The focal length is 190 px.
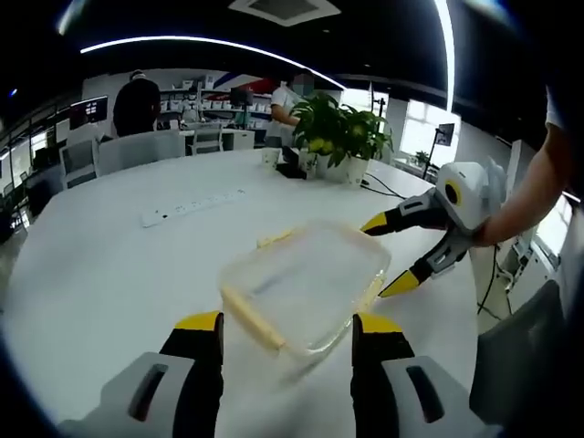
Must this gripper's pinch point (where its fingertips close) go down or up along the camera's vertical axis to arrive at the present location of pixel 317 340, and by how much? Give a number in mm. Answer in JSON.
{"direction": "down", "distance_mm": 68}

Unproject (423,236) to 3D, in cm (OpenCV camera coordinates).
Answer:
(35.2, 2.7, 41.3)

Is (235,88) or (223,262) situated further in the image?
(235,88)

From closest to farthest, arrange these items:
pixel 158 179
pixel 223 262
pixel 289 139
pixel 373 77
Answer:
pixel 223 262 < pixel 158 179 < pixel 289 139 < pixel 373 77

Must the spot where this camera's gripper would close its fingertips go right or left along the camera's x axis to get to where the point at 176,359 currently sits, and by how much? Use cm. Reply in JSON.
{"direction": "left", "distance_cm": 3.5}

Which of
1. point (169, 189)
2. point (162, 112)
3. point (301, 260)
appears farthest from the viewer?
point (162, 112)

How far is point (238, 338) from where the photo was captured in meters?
0.166

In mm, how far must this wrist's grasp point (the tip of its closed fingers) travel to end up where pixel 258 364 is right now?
84

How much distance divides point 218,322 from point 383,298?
0.229m

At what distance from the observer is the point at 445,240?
0.556 ft

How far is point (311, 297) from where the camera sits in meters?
0.227

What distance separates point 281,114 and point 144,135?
93.5cm

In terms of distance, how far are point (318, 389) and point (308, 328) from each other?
2.82 inches

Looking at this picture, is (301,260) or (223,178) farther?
(223,178)

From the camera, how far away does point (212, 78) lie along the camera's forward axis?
4.049 metres

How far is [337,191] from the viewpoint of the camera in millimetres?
597

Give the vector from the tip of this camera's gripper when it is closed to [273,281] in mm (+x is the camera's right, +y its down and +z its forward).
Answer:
(-17, 20, 118)

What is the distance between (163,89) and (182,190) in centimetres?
530.2

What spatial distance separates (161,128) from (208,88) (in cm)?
182.0

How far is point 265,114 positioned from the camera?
15.376ft

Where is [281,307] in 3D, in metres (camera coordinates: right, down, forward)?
(-0.008, 0.093, 0.209)

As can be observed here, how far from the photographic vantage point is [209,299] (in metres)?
0.201

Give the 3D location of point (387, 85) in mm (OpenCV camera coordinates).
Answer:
(3001, -4286, 4114)

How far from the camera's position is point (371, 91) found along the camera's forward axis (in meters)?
1.742

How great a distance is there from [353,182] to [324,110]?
10.67 inches

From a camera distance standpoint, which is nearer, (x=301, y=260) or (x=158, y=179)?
(x=301, y=260)

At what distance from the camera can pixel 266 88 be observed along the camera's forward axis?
193.26 inches
